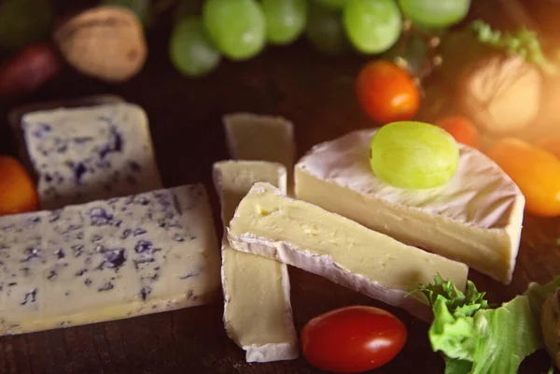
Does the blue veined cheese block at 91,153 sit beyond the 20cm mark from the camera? Yep
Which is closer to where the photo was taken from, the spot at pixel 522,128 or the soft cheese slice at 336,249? The nearer one is the soft cheese slice at 336,249.
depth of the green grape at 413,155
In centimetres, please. That's 31.5cm.
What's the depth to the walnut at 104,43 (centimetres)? The depth is 39.0cm.
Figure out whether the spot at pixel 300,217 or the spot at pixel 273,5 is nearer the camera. Pretty sure it's the spot at pixel 300,217.
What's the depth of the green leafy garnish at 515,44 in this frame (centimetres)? It's 36.0cm away.
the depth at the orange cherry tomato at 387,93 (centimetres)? 36.8cm from the camera.
